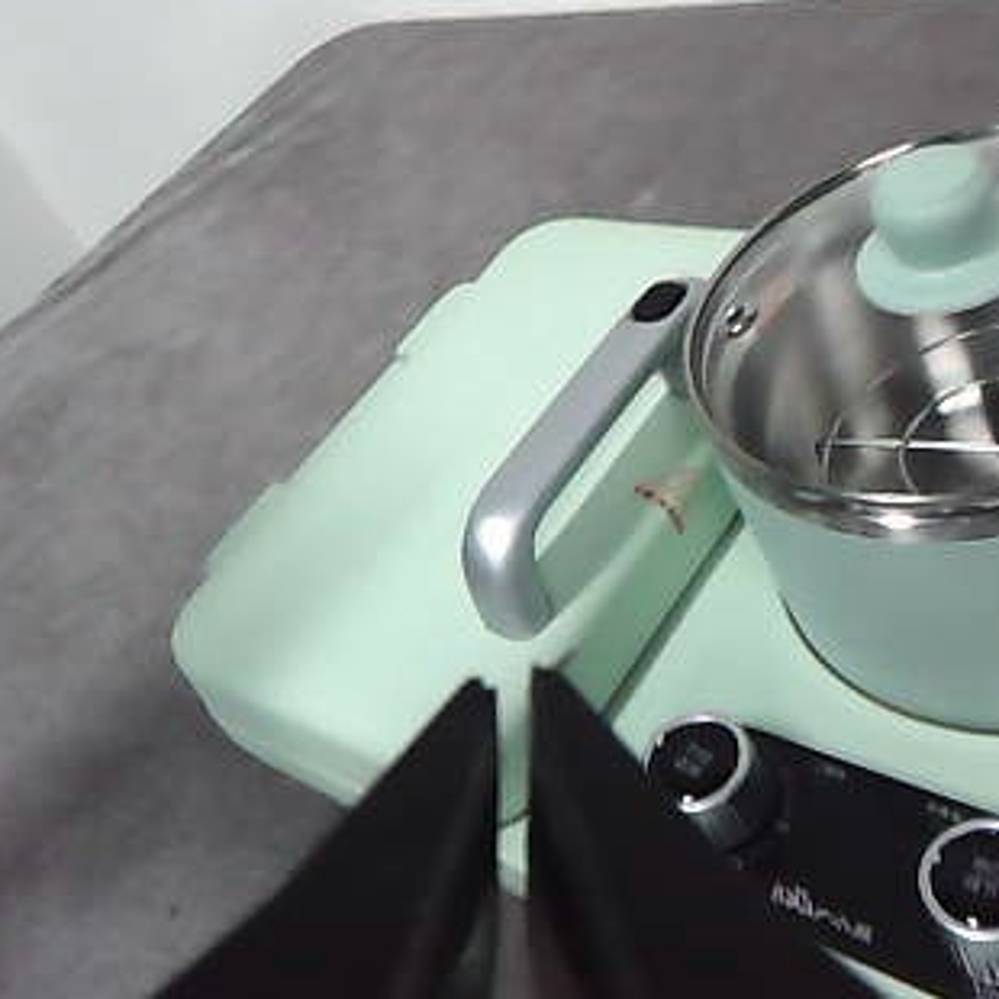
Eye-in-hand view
Q1. how wide would u say the smooth mint-green knob is
(in centimeters)
A1. Roughly 4.4 cm

Q2. Along the viewing direction, how far away is the smooth mint-green knob, in centimeters?
A2. Roughly 37.7 cm

